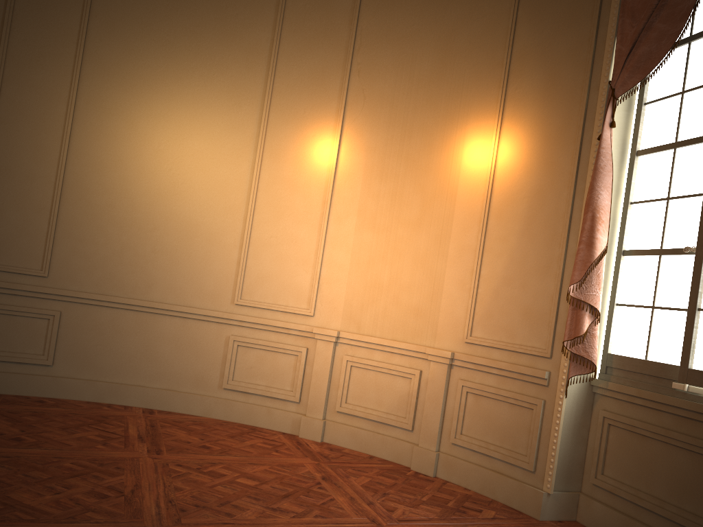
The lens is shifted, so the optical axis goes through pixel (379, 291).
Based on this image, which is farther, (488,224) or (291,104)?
(291,104)

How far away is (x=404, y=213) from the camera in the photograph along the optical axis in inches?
185

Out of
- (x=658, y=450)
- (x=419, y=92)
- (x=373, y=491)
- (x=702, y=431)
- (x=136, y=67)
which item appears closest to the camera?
(x=702, y=431)

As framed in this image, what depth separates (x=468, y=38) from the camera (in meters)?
4.55

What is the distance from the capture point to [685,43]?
11.6 ft

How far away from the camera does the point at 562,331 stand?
12.3 ft

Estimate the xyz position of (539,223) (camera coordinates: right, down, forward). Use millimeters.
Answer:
(1044, -447, 3982)

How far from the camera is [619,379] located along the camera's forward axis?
360 centimetres

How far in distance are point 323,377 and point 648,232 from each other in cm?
260

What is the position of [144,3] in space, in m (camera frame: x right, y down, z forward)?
(-1.97, -2.42, 5.11)

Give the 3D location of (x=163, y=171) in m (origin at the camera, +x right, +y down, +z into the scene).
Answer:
(-1.82, -1.02, 5.14)

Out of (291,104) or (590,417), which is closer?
(590,417)

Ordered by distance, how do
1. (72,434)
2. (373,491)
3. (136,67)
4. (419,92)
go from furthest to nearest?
(136,67) → (419,92) → (72,434) → (373,491)

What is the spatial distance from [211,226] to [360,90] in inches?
66.2

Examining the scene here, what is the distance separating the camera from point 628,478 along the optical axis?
137 inches

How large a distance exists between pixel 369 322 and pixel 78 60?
3.19m

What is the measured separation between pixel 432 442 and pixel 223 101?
3294 mm

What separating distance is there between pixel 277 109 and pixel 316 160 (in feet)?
1.86

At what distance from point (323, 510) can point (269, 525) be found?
1.31 ft

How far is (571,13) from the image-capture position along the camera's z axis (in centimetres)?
399

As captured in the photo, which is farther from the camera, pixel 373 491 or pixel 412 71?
pixel 412 71

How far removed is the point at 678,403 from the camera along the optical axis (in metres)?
3.19

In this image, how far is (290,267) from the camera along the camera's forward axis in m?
5.05
